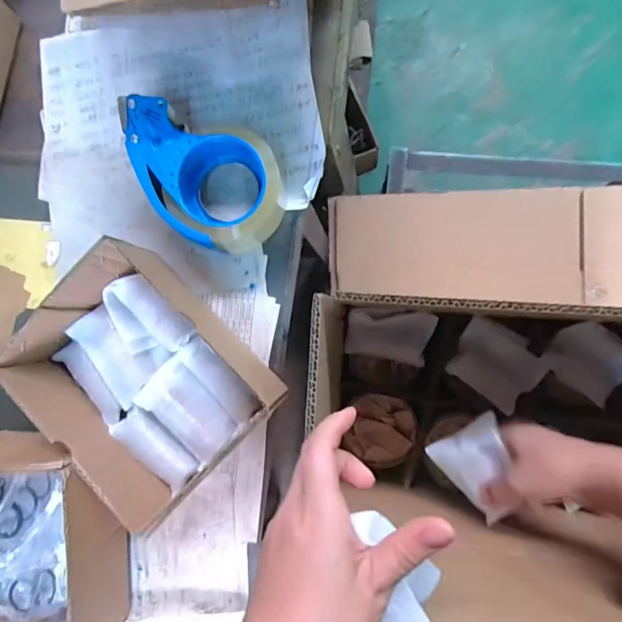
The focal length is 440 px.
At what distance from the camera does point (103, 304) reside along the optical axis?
414mm

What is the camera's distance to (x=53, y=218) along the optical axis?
46.2 cm

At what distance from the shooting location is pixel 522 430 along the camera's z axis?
387mm

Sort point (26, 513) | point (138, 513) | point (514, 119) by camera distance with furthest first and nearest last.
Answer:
point (514, 119) → point (26, 513) → point (138, 513)

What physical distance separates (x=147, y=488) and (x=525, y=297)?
53.5 cm

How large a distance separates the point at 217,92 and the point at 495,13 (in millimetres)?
1067

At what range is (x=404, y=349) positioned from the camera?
0.521m

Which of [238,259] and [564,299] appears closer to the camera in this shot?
[238,259]

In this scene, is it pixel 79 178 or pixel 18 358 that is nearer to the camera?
pixel 18 358

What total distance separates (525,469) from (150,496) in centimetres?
31.9

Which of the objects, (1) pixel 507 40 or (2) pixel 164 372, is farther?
(1) pixel 507 40

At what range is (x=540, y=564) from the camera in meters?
0.380

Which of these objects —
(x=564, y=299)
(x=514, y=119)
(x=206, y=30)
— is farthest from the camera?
(x=514, y=119)

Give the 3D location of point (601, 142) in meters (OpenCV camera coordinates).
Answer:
(0.731, -0.424, 1.109)

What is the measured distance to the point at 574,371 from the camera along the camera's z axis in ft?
1.629

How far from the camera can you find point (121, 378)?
0.411m

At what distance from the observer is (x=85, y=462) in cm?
36.8

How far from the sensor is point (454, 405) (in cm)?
52.0

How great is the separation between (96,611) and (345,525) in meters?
0.287

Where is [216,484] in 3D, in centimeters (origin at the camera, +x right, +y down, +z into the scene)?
(-9.2, 17.0, 43.2)

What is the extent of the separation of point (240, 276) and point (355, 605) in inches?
11.59

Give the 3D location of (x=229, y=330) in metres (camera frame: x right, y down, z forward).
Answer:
(-0.079, 0.019, 0.432)

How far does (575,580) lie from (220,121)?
0.519 metres
